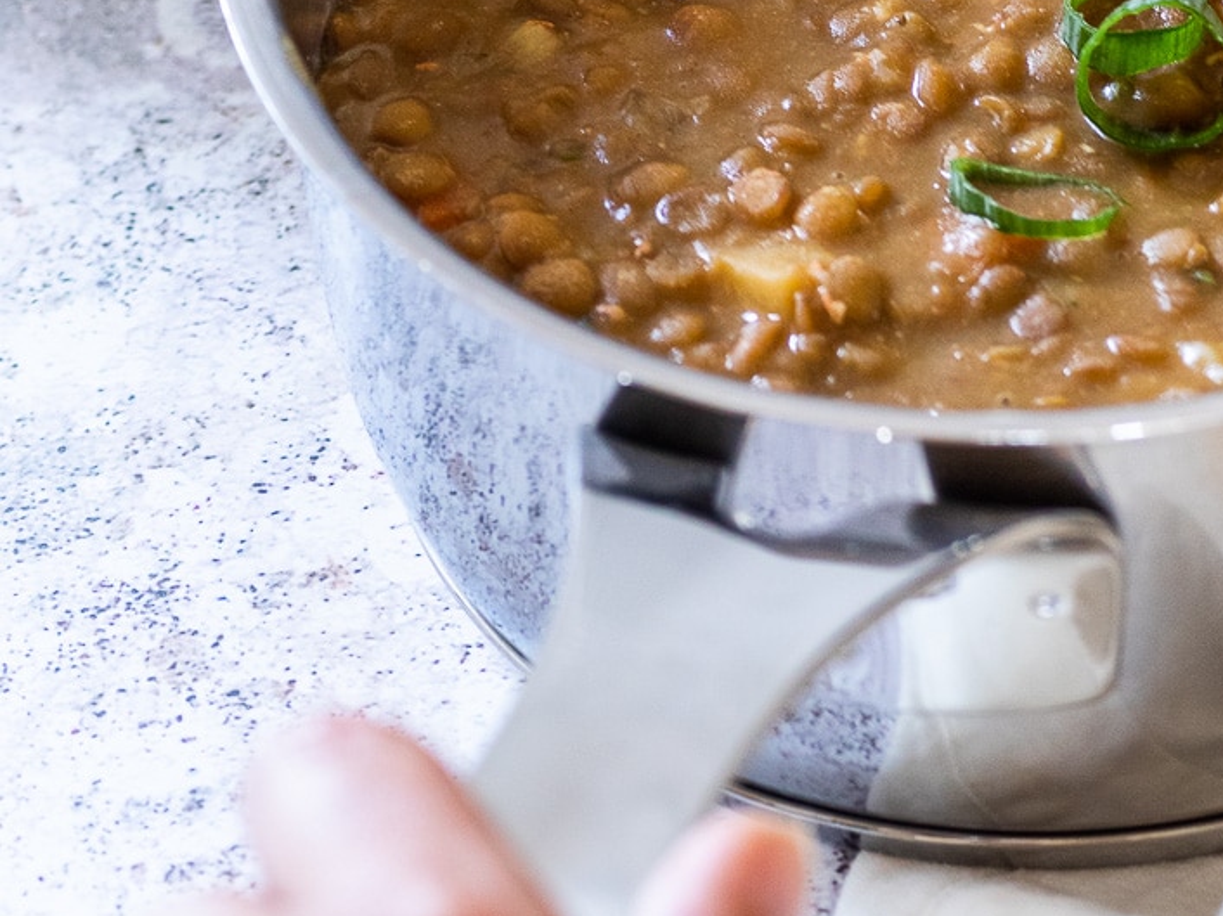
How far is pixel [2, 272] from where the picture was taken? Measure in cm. 59.2 centimeters
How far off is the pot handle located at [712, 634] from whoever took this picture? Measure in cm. 45.5 centimeters
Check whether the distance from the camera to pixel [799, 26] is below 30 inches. yes
